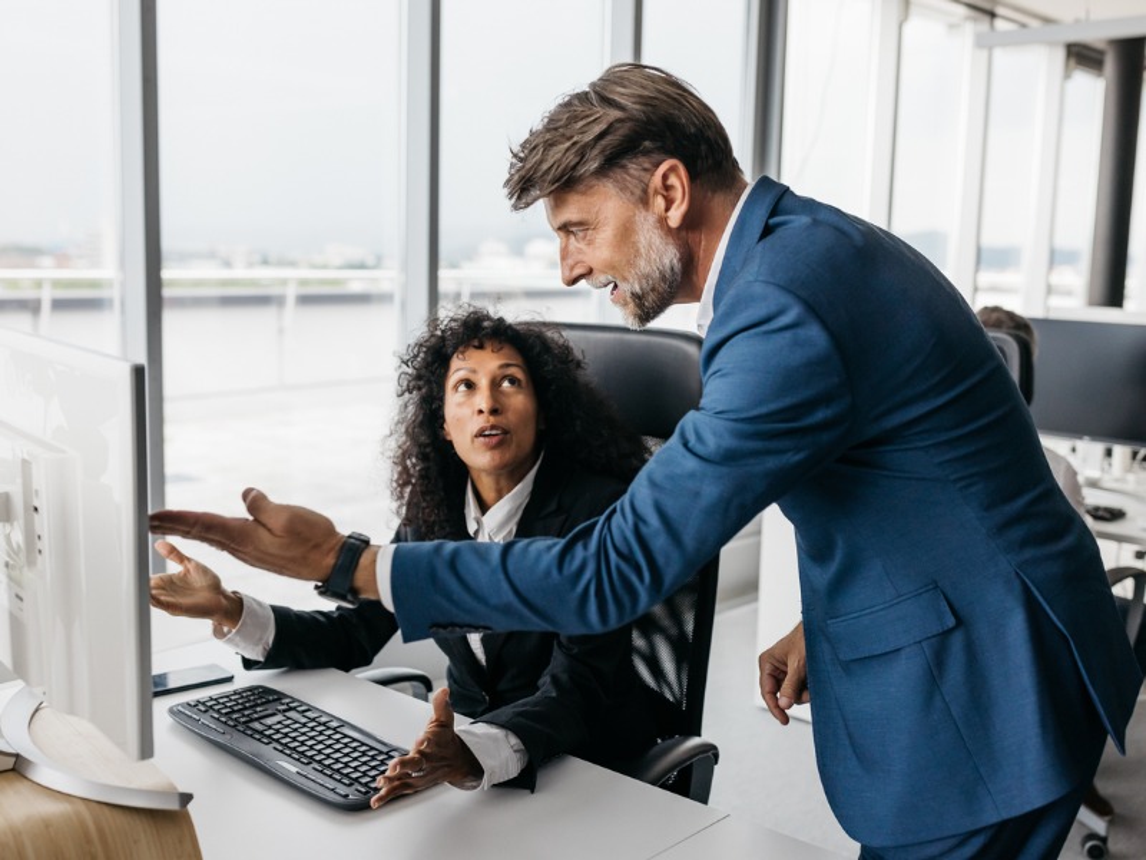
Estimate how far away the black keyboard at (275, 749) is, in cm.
147.9
